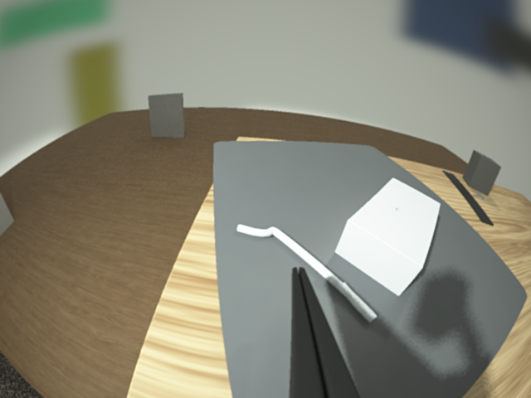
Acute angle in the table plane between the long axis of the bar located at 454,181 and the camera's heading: 15°
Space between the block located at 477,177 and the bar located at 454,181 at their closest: 1 in
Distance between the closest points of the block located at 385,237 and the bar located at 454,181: 6 in
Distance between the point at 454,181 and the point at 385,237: 15 in
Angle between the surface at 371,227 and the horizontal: 1°
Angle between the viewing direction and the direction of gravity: 56°
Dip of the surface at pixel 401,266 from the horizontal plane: 90°
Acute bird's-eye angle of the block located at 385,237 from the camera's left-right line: 42°
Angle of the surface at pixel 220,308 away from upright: 86°
